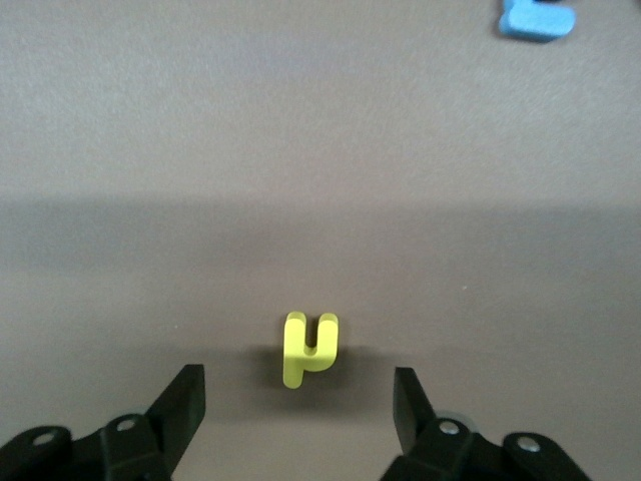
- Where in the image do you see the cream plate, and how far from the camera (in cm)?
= Not in the image
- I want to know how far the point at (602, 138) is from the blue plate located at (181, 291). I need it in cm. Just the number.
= Can't see any blue plate
